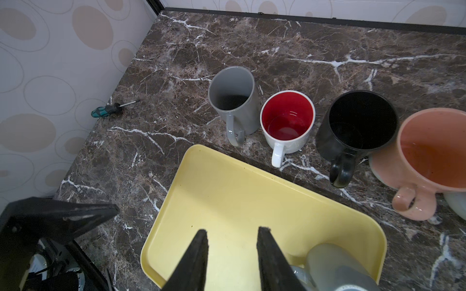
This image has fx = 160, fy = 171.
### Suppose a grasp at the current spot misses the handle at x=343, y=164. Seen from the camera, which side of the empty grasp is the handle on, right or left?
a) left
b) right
b) right

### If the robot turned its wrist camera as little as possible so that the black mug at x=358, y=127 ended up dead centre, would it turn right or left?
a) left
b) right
b) right

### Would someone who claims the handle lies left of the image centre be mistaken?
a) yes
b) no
a) yes

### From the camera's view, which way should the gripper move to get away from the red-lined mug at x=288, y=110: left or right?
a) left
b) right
a) left

